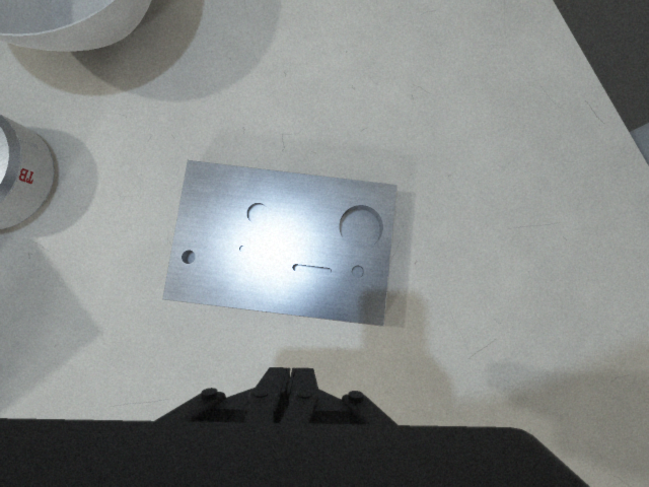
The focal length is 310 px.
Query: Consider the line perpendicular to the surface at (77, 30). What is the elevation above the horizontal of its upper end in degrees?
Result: 14 deg
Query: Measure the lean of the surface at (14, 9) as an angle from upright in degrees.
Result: 42 deg
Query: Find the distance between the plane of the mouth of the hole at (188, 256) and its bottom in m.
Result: 0.009m
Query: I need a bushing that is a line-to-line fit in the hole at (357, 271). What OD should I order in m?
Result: 0.009m
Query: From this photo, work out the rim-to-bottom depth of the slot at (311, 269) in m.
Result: 0.010m
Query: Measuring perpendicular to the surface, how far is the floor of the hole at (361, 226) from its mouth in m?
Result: 0.013m
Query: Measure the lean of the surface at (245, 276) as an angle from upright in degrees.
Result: 90 deg
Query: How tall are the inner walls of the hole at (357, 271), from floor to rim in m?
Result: 0.006m
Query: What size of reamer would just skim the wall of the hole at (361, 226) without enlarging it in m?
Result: 0.032m
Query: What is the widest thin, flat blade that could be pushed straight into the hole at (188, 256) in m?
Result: 0.010m
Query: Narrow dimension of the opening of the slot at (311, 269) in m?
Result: 0.005m
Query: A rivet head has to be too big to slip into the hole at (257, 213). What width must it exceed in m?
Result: 0.016m
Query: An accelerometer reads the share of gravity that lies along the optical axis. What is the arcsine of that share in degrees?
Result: 83 deg
